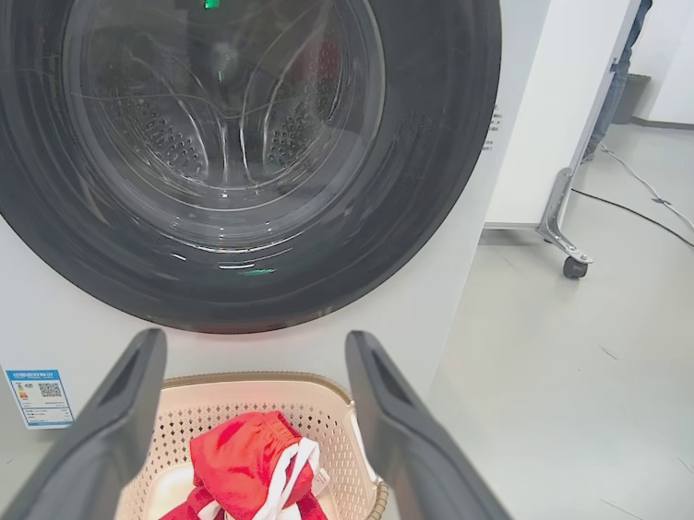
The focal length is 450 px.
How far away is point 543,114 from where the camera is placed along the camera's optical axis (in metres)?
1.17

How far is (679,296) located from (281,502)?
1189 mm

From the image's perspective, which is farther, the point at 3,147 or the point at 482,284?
the point at 482,284

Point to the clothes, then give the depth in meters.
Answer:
(241,479), 0.423 meters

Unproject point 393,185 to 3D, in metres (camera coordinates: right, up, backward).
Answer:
(0.043, 0.069, -0.457)

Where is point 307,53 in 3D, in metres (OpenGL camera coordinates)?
(-0.038, 0.192, -0.436)

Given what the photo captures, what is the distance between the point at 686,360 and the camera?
0.98 metres

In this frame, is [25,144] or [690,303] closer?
[25,144]

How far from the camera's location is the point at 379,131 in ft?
1.48

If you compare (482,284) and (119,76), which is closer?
(119,76)

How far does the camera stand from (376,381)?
0.09 meters

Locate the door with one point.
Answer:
(218, 130)

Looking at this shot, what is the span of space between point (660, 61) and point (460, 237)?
3149 millimetres

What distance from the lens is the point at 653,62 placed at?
298.4cm

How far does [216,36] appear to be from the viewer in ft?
1.37

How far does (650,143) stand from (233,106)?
300.3cm

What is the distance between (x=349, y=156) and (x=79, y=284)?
308mm

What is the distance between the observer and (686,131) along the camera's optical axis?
3.27 meters

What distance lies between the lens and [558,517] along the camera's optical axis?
608 millimetres
